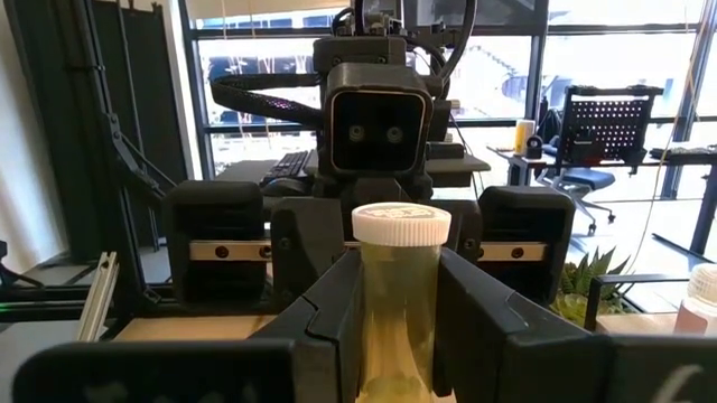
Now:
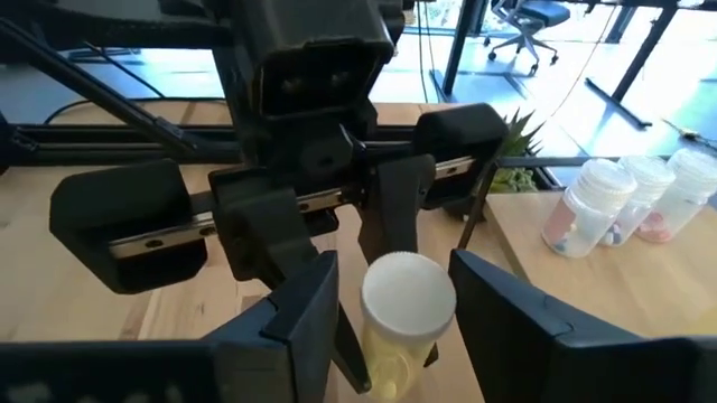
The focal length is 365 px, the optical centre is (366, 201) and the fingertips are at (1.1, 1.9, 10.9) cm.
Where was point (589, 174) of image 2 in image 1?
[705, 275]
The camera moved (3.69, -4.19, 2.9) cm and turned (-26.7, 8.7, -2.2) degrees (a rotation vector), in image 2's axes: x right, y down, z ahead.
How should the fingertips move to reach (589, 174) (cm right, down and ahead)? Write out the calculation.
In image 1: (705, 275)
Lens distortion: small
Corrected for the turn = (705, 275) rotated by (26.7, -8.7, 2.2) degrees = (617, 114)
Shift in y = 114 − 174 = -60 px
Pixels from centre = 114 − 201 = -87 px
Depth = (focal length × move down − pixels from centre × move ahead) / shift = (365 × (-4.19) − (-87) × 2.9) / (-60) = (-1529.35 − (-252.3)) / (-60) = -1277.05 / (-60) = 21.3 cm
Right of the camera ≈ 13.2 cm
Down from the camera ≈ -1.6 cm
Offset = (right, down, depth) − fingertips = (13.2, -1.6, 21.3) − (1.1, 1.9, 10.9) = (12.1, -3.5, 10.4) cm
Between the fingers? no
